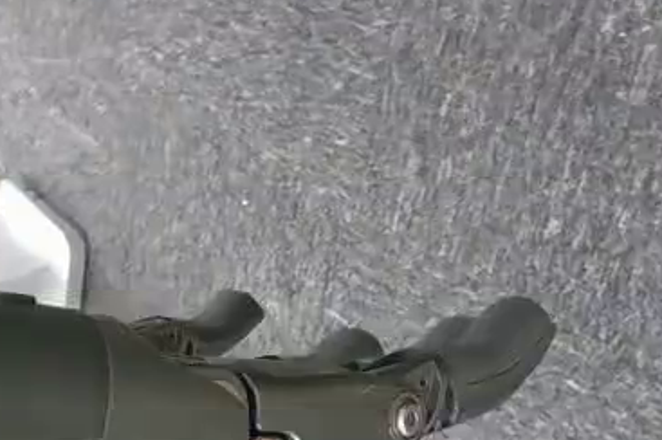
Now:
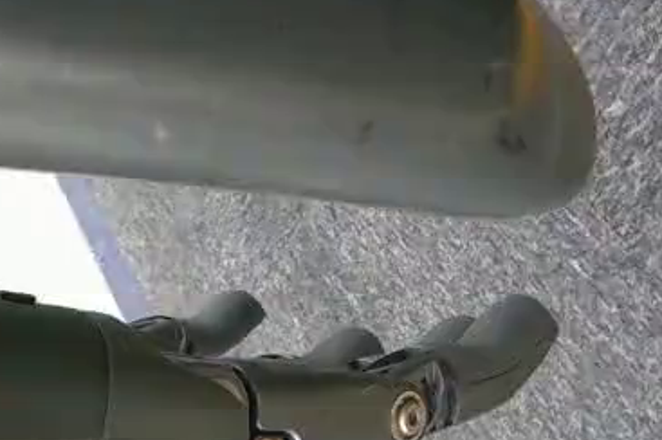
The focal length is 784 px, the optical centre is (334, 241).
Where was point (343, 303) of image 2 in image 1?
out of view
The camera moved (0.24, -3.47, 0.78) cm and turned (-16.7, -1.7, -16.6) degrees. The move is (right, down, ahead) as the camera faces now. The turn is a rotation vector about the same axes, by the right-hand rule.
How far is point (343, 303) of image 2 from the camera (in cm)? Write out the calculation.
Match in image 1: out of view, so can't triangulate
Depth ≈ 86.8 cm
